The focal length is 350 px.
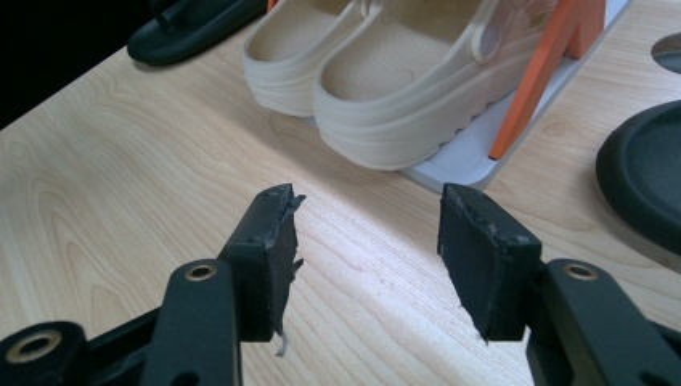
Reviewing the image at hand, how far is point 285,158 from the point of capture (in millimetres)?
274

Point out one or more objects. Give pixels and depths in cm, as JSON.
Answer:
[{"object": "beige clogs", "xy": [384, 73], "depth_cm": 23.7}]

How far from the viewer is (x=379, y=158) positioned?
212 millimetres

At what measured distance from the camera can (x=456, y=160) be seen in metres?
0.219

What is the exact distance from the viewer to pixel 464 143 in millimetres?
225

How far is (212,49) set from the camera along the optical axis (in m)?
0.403

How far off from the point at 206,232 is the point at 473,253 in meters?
0.213

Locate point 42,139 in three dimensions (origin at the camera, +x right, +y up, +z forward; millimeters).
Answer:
(-328, 59, 383)

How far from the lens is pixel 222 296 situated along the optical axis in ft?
0.206

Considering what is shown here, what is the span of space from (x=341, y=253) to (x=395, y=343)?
0.061 m

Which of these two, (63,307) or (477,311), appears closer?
(477,311)

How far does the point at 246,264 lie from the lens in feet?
0.237

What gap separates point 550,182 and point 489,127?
0.165 ft

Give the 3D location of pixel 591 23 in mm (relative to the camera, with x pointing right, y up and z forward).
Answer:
(158, 106, 217)

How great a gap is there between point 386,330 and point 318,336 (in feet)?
0.121

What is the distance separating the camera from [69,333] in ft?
0.184

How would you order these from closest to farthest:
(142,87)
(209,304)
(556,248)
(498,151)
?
(209,304), (556,248), (498,151), (142,87)

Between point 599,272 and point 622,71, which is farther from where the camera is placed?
point 622,71
